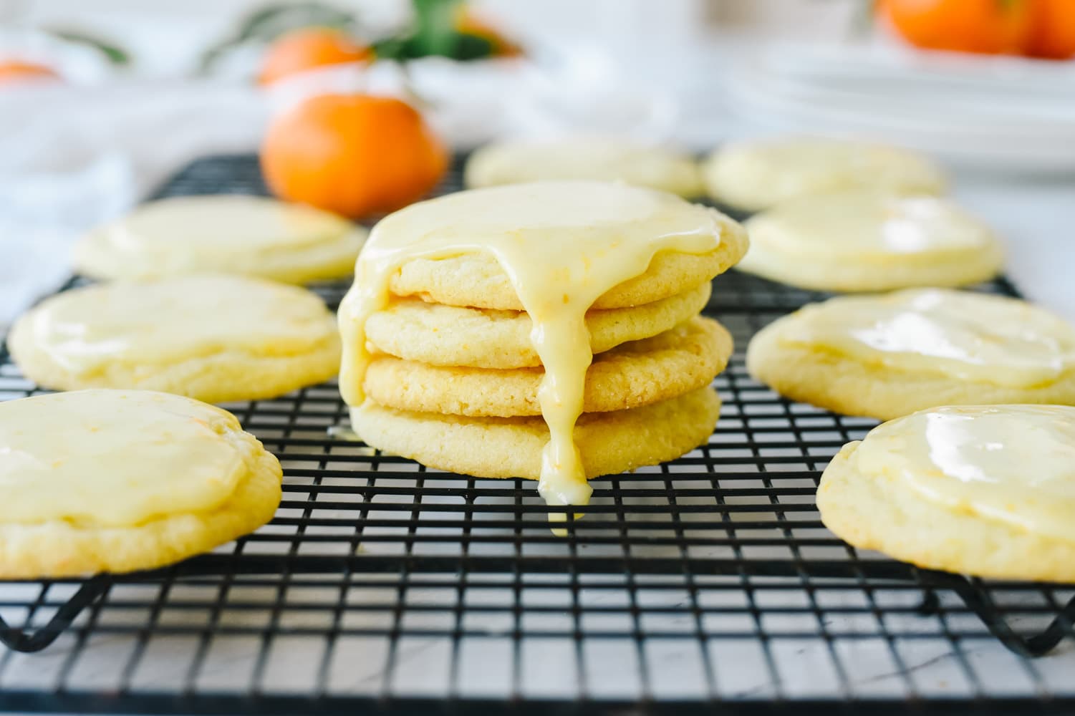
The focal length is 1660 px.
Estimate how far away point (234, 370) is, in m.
0.38
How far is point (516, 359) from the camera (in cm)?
33.4
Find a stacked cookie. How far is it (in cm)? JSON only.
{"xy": [521, 317], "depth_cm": 33.6}
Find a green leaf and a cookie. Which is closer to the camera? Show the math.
Green leaf: pixel (96, 44), depth ≈ 61.3 cm
Cookie: pixel (558, 220), depth ≈ 34.5 cm
Depths: 34.5 < 61.3
Answer: cookie
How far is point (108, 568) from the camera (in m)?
0.30
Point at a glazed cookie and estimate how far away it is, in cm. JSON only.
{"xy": [531, 437], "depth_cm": 34.3}
